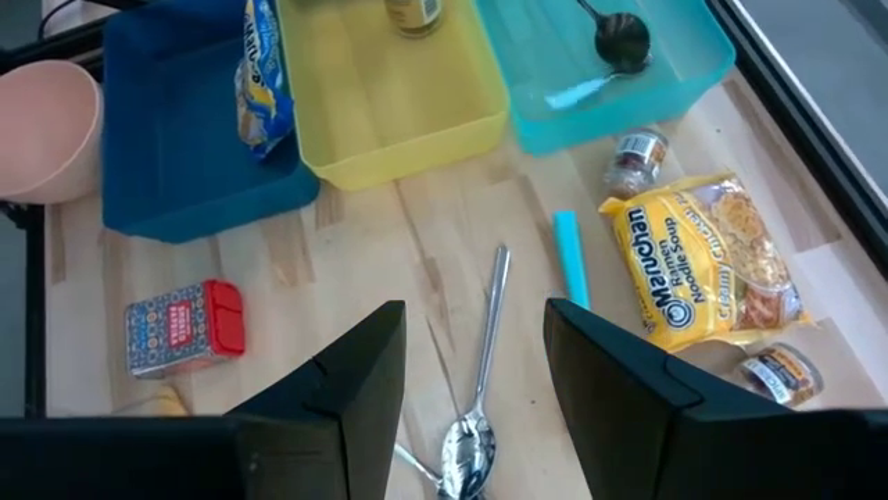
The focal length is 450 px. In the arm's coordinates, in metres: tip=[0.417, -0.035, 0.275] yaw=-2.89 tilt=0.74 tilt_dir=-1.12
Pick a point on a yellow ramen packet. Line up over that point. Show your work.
Yellow ramen packet: pixel (708, 265)
Going straight down, the gripper lands at: (517, 388)
Error right in the image ≈ 0.149 m
Error up in the image ≈ 0.083 m
Image right, in the arm's axes = (cos(yaw), sin(yaw)) = (cos(-2.89), sin(-2.89)) = (-0.969, -0.249)
Image up, in the arm's axes = (-sin(yaw), cos(yaw)) = (0.249, -0.969)
Move = error right × image right + error up × image up = 0.149 × (-0.969, -0.249) + 0.083 × (0.249, -0.969) = (-0.124, -0.118) m
Goal = tip + move = (0.417, -0.035) + (-0.124, -0.118) = (0.293, -0.153) m
Distance to move = √((-0.124)² + (-0.118)²) = 0.171 m
Lined up before the move (within 0.02 m)? 0.171 ≥ 0.02, so no
